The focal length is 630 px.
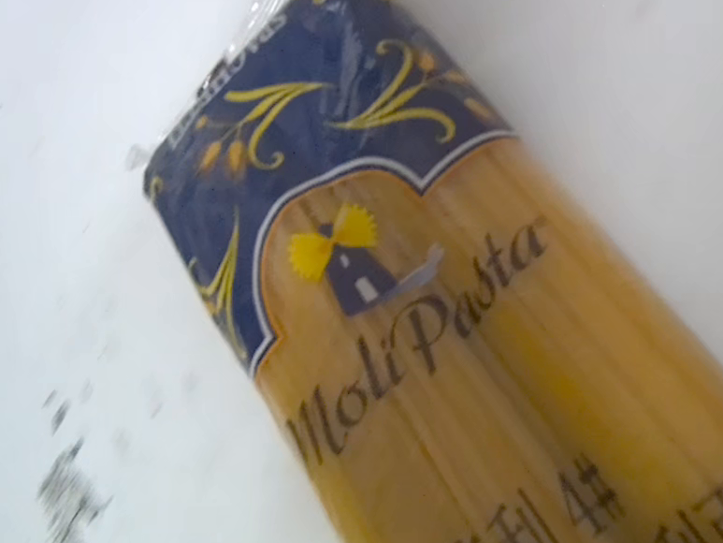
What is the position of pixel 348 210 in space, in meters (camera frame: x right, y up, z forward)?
(-0.001, 0.011, 0.125)

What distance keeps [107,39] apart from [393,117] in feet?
0.529

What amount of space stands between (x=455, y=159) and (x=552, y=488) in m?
0.057

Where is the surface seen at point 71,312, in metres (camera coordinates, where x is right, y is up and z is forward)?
(-0.094, -0.013, 0.235)

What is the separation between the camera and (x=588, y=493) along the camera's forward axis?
0.093m

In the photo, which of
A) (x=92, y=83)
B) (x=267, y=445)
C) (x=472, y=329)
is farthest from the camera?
(x=92, y=83)

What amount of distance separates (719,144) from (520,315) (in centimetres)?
5.0

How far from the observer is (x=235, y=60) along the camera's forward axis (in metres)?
0.152

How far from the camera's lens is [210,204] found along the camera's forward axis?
0.483 ft

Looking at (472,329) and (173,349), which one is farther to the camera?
(173,349)

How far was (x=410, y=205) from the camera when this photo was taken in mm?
119

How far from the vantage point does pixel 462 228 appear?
11.3 centimetres

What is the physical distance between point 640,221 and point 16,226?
23.2 cm

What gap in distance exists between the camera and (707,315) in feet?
0.349

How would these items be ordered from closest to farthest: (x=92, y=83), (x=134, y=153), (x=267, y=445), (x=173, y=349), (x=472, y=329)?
(x=472, y=329) < (x=267, y=445) < (x=173, y=349) < (x=134, y=153) < (x=92, y=83)

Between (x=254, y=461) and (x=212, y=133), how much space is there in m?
0.079

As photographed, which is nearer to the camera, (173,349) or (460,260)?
(460,260)

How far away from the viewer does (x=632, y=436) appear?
0.091 m

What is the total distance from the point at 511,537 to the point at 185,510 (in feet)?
0.383

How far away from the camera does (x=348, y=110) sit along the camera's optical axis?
0.130 metres

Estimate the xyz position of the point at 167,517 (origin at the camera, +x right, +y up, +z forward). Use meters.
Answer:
(-0.052, -0.065, 0.192)

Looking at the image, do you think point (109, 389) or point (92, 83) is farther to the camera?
point (92, 83)

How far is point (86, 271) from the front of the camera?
23.3 cm
